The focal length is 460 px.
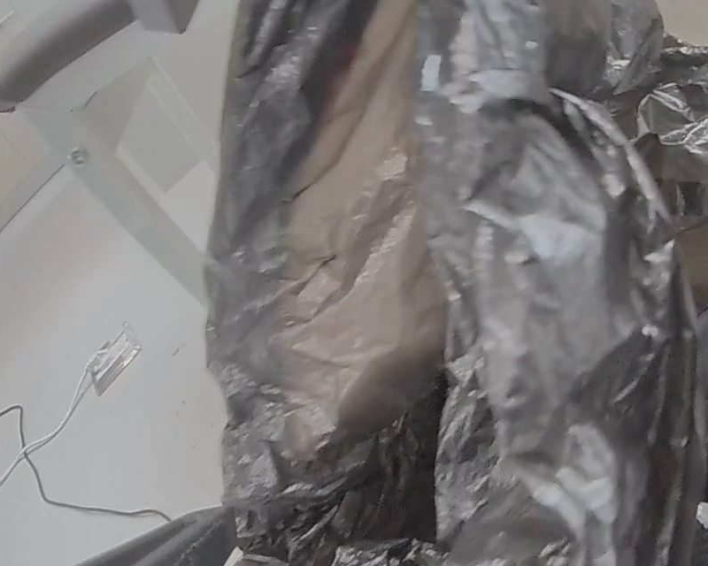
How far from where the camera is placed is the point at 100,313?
3.150 feet

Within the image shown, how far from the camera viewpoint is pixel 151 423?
0.666 m

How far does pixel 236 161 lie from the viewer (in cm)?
12.2

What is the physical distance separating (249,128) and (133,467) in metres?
0.668

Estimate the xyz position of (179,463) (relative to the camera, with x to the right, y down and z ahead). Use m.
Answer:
(-0.241, 0.240, 0.590)

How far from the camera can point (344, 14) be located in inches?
3.93

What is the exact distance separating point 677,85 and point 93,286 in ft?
3.990

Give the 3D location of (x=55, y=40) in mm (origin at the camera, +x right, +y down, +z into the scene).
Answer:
(-181, -139, 232)

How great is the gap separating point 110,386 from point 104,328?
7.09 inches

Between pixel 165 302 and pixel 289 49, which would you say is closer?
pixel 289 49

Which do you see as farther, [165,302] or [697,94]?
[165,302]

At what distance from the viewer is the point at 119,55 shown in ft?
0.831

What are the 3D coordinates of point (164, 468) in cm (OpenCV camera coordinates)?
(-26.7, 25.1, 59.8)

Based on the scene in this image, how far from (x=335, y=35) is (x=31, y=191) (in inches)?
108.71

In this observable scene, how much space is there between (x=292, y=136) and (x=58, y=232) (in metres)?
1.745

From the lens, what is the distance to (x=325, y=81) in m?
0.109

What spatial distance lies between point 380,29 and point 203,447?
0.595 m

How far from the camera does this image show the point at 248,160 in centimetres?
12.1

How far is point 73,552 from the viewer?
585 mm

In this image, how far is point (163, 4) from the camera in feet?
0.412

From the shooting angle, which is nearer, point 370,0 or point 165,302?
point 370,0
